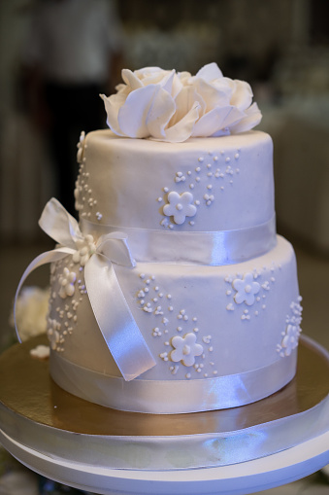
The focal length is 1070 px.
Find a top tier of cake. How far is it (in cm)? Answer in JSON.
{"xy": [176, 183], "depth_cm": 95.6}
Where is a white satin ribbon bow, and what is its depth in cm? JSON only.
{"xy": [99, 287], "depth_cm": 95.1}
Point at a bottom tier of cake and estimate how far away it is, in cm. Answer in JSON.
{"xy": [174, 332], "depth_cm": 95.7}
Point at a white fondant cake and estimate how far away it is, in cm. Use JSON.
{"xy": [175, 257], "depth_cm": 96.5}
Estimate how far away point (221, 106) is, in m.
0.975
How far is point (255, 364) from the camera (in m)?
0.989
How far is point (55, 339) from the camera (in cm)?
102.3
